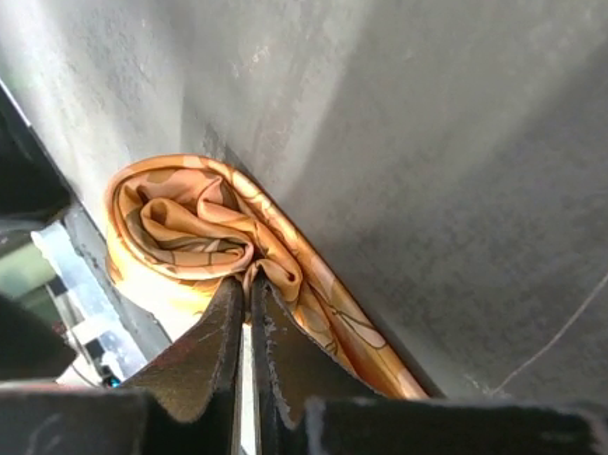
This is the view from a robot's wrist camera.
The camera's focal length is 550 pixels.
**The gripper must shift which way to line up with the fabric at column 191, row 223, left or right?**
Left.

